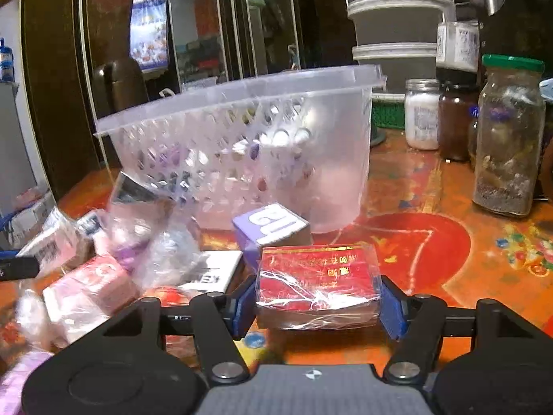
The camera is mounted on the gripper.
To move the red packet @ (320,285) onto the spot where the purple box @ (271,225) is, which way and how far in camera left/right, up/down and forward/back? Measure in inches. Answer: left 1.3in; up 0.9in; forward 2.7in
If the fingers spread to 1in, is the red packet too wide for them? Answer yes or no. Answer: yes
